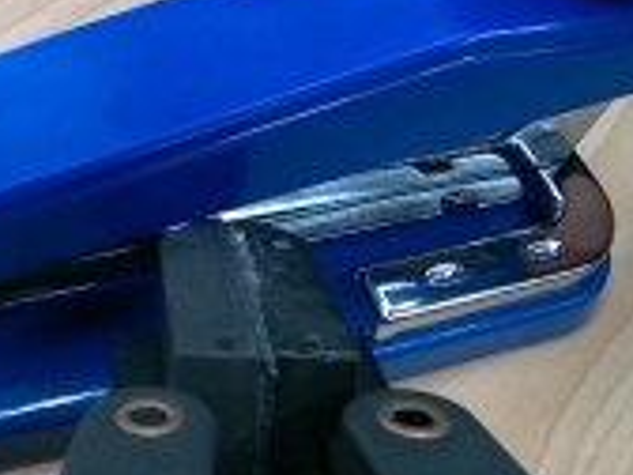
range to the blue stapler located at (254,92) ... 94 mm.
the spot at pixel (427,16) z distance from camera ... 100 mm.
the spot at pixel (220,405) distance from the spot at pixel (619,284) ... 105 mm.
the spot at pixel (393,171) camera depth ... 125 mm.
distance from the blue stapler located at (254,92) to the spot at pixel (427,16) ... 22 mm.
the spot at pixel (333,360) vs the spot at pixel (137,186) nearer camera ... The spot at pixel (333,360).
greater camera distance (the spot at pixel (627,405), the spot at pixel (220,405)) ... The spot at pixel (627,405).
